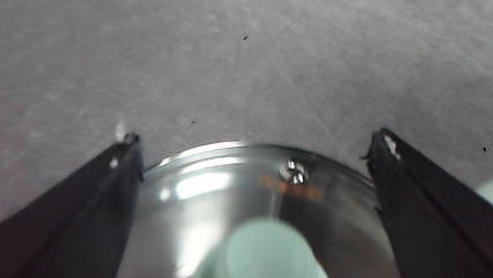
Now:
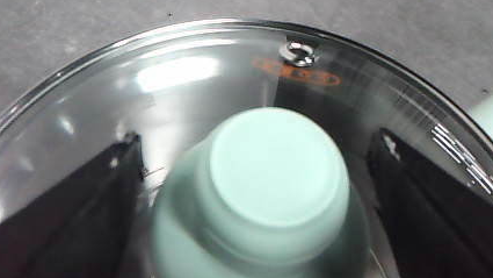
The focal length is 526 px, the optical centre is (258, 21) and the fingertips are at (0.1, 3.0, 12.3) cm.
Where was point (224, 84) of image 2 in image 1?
[238, 194]
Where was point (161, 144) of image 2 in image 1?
[191, 242]
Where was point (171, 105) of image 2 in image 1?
[195, 211]
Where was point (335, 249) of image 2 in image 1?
out of view
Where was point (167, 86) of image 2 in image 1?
[196, 195]
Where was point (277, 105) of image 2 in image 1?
[279, 210]
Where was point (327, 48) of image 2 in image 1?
[318, 164]
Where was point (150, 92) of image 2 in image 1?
[183, 199]
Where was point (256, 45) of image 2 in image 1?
[263, 164]
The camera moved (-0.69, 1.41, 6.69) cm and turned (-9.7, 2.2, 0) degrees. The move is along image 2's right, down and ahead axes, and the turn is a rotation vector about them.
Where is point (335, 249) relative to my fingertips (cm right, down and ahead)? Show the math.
Same point in image 1: out of view, so can't triangulate
Depth by eye ≈ 10.3 cm
Right of the camera = (x - centre x) · depth / focal length = (335 - 258) · 10.3 / 526 = 1.5 cm
Down from the camera = (y - centre y) · depth / focal length = (249 - 21) · 10.3 / 526 = 4.5 cm
Offset = (right, down, depth) - fingertips = (1.5, 4.5, 10.3) - (0.1, 3.0, 12.3) = (1.4, 1.5, -2.0) cm
If I closed now, would that point be between the fingertips? yes
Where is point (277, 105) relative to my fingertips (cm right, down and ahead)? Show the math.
Same point in image 1: (279, 210)
Lens distortion: small
Corrected for the turn = (279, 210) rotated by (9.7, -2.2, 0) degrees = (258, 114)
Parallax in x = 258 - 277 = -19 px
Pixels from centre = 258 - 258 = 0 px
Depth = (focal length · move right - pixels from centre · move ahead) / parallax = (526 · (-0.69) - 0 · 6.69) / (-19) = (-362.94 - 0) / (-19) = -362.94 / (-19) = 19.1 cm
Right of the camera = (x - centre x) · depth / focal length = (277 - 258) · 19.1 / 526 = 0.7 cm
Down from the camera = (y - centre y) · depth / focal length = (105 - 21) · 19.1 / 526 = 3.1 cm
Offset = (right, down, depth) - fingertips = (0.7, 3.1, 19.1) - (0.1, 3.0, 12.3) = (0.6, 0.1, 6.8) cm
If I closed now, would that point be between the fingertips? no
